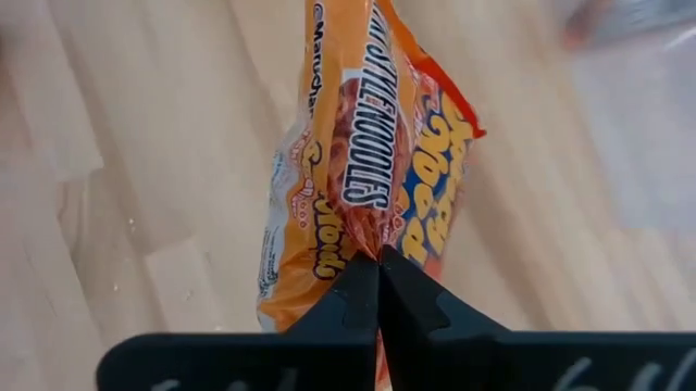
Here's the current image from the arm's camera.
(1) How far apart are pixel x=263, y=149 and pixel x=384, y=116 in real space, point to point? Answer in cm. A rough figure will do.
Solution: Roughly 19 cm.
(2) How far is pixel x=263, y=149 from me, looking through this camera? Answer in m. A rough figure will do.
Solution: Roughly 0.28 m.
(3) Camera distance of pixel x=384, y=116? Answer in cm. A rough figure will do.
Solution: Roughly 11 cm.
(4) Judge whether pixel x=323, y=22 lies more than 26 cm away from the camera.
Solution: Nope.
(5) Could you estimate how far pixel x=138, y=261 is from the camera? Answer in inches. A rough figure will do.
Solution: Roughly 11 in.
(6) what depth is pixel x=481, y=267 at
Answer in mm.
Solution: Roughly 277 mm.
